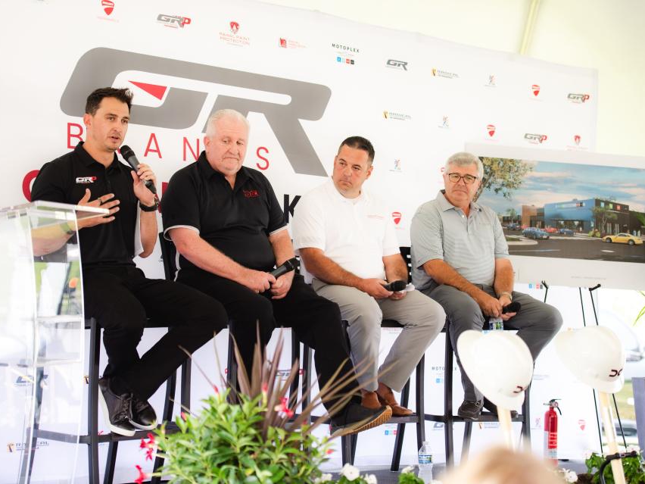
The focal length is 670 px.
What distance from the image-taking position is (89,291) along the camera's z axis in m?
2.59

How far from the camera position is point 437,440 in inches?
162

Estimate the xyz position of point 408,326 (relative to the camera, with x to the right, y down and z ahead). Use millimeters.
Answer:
(419, 410, 3263)

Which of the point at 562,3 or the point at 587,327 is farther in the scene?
the point at 562,3

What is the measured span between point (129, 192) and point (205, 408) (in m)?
1.84

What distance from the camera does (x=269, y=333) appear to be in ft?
9.35

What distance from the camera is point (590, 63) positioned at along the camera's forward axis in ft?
16.9

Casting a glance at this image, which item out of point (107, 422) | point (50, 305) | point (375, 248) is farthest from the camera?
point (375, 248)

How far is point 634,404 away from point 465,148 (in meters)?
1.93

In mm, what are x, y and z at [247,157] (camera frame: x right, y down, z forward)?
(-425, -475, 3793)

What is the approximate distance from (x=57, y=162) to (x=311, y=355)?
56.8 inches

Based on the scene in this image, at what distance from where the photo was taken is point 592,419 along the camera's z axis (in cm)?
455

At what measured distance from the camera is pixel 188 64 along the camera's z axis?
3654mm

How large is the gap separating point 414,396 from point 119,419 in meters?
2.19

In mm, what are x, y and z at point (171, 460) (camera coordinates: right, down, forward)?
(-306, 442, 1363)

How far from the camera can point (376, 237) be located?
143 inches

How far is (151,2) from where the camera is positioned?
3575mm

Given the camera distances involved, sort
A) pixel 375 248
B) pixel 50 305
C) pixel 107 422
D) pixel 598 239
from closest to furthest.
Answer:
pixel 50 305, pixel 107 422, pixel 375 248, pixel 598 239

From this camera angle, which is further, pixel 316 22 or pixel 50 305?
pixel 316 22

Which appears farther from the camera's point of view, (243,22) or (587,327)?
(243,22)

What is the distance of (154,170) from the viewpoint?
3.54 m

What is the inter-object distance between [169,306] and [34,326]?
1.04m

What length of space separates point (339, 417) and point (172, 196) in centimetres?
123
